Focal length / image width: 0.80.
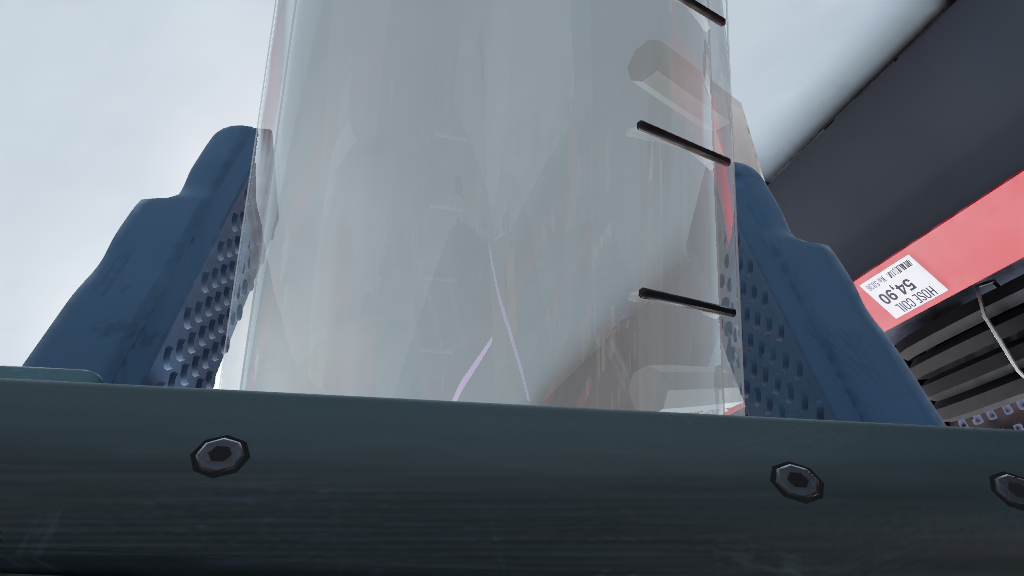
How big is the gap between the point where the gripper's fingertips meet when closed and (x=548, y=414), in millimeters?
90

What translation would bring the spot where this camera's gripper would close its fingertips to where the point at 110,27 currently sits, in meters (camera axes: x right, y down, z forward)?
(-0.133, -0.070, 0.120)

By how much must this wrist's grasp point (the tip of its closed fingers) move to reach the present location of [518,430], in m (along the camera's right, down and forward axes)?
(0.005, 0.032, -0.087)

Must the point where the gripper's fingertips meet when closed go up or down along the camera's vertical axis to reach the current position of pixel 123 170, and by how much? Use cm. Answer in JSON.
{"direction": "up", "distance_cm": 3.2}

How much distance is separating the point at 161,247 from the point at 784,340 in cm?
8.9

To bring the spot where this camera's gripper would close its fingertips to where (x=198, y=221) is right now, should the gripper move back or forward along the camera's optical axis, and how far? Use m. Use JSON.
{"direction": "back", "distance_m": 0.039}

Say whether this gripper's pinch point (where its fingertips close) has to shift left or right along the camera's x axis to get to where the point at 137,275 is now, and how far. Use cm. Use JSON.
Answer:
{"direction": "left", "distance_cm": 4.6}

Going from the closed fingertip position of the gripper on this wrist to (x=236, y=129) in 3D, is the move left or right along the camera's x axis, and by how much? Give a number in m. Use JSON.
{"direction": "left", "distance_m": 0.046}

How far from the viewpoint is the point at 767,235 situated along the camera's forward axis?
136 mm

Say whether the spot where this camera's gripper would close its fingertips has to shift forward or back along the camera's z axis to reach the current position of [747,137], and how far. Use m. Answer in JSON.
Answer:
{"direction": "forward", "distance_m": 0.027}

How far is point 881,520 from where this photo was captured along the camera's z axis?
0.071 meters

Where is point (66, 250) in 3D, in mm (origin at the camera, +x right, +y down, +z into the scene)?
(-214, -18, 398)

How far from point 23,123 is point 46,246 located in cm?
9.8

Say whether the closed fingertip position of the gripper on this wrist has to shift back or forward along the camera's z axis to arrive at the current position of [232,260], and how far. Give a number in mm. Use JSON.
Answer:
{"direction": "back", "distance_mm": 32}

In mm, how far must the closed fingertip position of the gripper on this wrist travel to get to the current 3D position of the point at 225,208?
53

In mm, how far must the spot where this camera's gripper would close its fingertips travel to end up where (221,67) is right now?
205

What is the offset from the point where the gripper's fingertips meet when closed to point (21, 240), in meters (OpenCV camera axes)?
(-0.218, -0.002, 0.213)

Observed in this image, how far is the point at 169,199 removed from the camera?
128 mm

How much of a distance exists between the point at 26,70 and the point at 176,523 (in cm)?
27.8

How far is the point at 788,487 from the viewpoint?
73 millimetres
